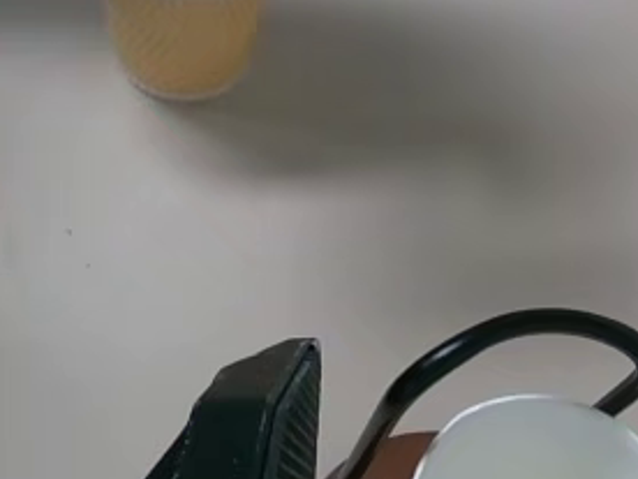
Seen from the camera, the surface at x=266, y=325 lies at a depth of 335 mm.
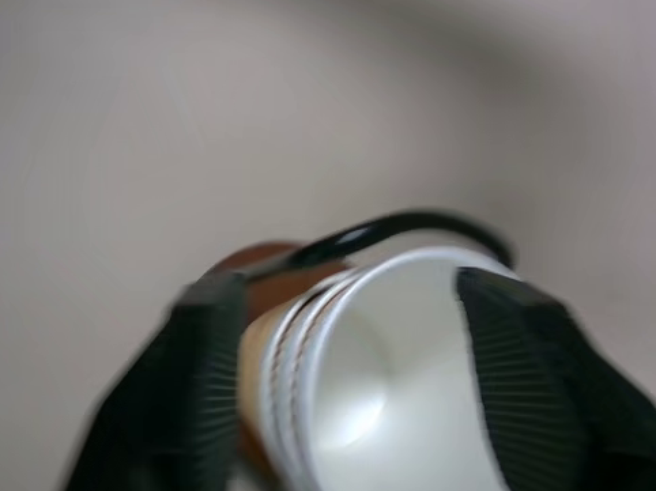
Seen from the camera, the surface at x=178, y=308 lies at a depth of 79 mm.
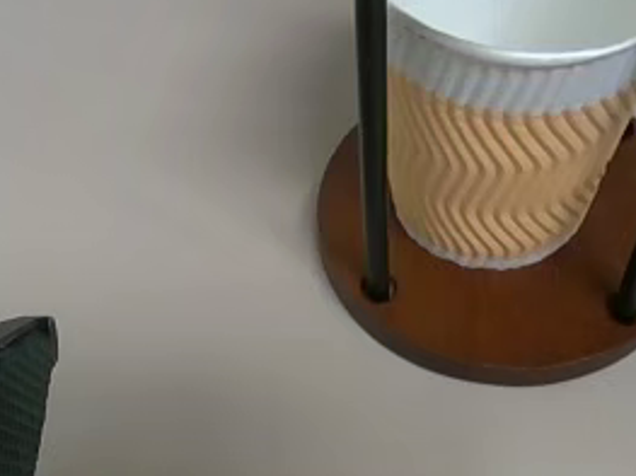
Seen from the camera, the surface at x=187, y=61 lies at a depth of 316 mm.
